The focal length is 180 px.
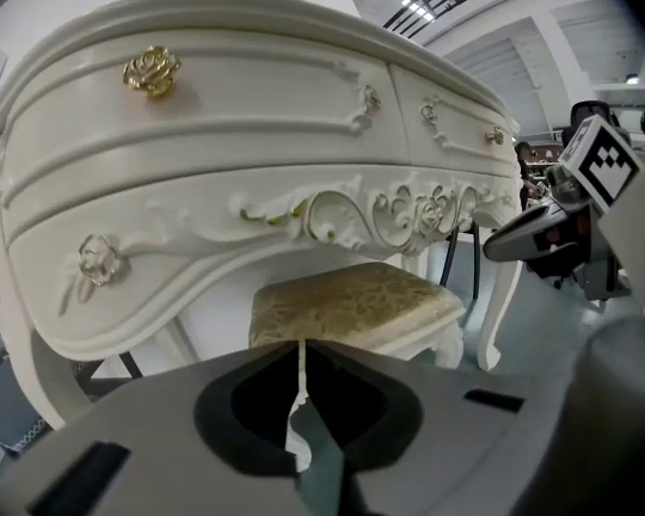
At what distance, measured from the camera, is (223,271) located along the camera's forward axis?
99 millimetres

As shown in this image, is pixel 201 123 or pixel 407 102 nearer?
pixel 201 123

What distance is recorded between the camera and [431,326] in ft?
0.76

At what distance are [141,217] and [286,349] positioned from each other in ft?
0.36

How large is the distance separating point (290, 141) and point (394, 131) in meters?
0.10

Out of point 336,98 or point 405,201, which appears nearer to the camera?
point 336,98

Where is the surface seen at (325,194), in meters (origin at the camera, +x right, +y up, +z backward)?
(0.003, 0.044, -0.120)

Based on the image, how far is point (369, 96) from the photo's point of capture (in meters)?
0.12

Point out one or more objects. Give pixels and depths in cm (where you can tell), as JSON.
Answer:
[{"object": "white ornate table", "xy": [255, 130], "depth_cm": 9.1}, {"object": "stool", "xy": [349, 302]}]

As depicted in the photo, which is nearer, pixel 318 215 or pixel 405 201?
pixel 318 215

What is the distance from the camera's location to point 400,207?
0.15 metres

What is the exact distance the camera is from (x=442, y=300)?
25.1 cm

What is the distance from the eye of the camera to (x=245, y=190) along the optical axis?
98 mm

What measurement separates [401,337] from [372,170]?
204mm

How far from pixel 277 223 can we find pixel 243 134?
5.9cm

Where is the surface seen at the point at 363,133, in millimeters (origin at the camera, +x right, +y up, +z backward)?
(35, 100, -128)

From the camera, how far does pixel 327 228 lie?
0.415 feet

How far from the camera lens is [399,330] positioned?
0.22 m
